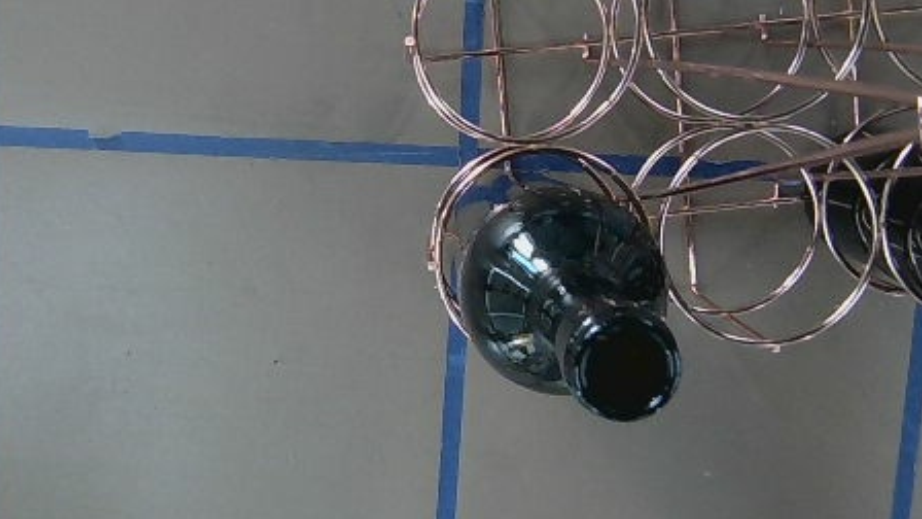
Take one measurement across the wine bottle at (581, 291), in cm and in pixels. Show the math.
Actual span ≈ 6.9 cm
Endpoints: (543, 391), (615, 205)
Span in the image = √((615 - 543)² + (391 - 205)²) = 199 px
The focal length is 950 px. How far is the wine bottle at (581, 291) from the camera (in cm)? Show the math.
Depth = focal length × actual span / span in the image = 950 × 6.9 / 199 = 32.9 cm
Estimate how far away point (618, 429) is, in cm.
49.4
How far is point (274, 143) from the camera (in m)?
0.477
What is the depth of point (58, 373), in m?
0.490
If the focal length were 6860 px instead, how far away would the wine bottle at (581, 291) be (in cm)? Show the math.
Depth = focal length × actual span / span in the image = 6860 × 6.9 / 199 = 237.9 cm
